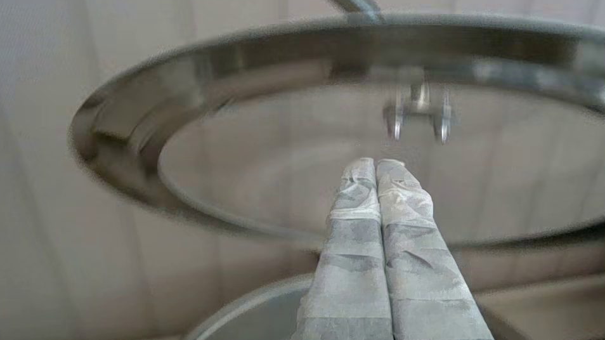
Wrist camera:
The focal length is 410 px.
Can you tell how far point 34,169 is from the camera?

14.8 inches.

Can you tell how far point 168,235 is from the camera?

16.6 inches.

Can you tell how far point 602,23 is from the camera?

14.9 inches.

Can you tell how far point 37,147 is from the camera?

14.5 inches.

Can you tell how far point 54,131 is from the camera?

14.4 inches.

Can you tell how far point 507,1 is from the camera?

14.2 inches.

